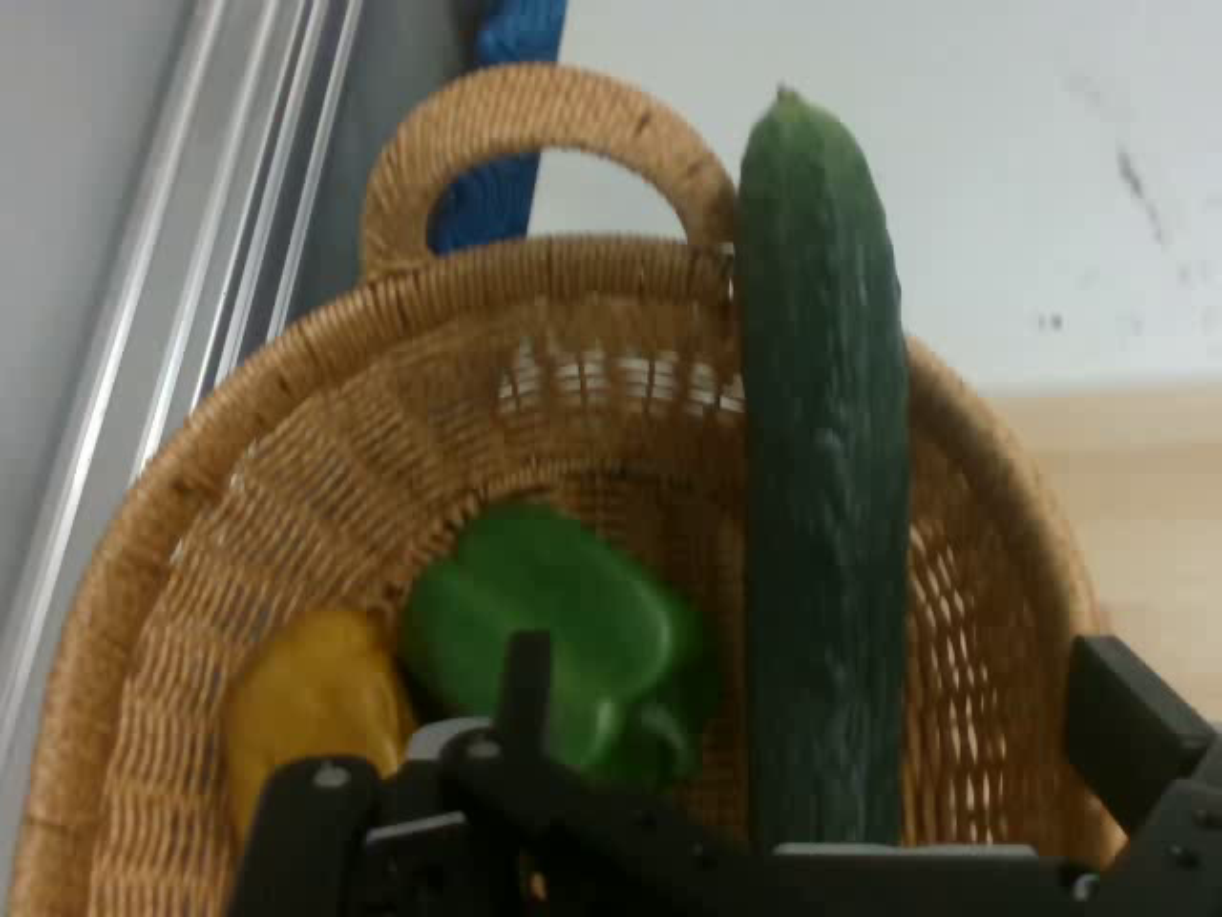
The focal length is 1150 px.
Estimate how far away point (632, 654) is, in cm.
28.5
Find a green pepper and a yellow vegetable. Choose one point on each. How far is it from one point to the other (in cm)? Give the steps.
Green pepper: at (634, 669), depth ≈ 28.3 cm
Yellow vegetable: at (319, 692), depth ≈ 30.7 cm
Offset in the image plane ≈ 8.3 cm
Depth offset = 30.7 − 28.3 = 2.4 cm
Distance = √(offset in the image plane² + depth offset²) = √(8.3² + 2.4²) = 8.6 cm
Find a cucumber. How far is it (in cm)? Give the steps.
Pixel: (825, 362)
Edge pixels: (748, 470), (907, 466)
Size in pixels = √((907 − 748)² + (470 − 466)²) = 159 px
Real size ≈ 3.6 cm
Depth = focal length × real size / size in pixels = 1150 × 3.6 / 159 = 26.0 cm
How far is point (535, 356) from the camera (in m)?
0.360
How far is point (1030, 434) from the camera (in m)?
0.379
